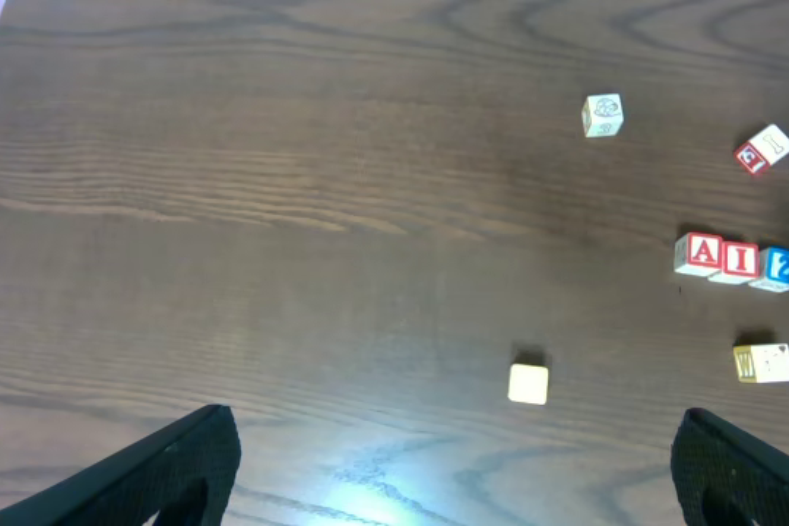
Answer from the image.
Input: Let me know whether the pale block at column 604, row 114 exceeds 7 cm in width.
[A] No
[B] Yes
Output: A
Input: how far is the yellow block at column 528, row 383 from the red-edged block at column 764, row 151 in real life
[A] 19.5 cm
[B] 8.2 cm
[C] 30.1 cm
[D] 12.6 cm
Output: C
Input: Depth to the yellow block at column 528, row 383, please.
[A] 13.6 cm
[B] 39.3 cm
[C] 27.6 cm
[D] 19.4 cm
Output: B
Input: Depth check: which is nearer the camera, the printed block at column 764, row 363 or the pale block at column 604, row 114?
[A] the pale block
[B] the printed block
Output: B
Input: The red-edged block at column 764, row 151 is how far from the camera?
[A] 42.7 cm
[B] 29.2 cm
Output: A
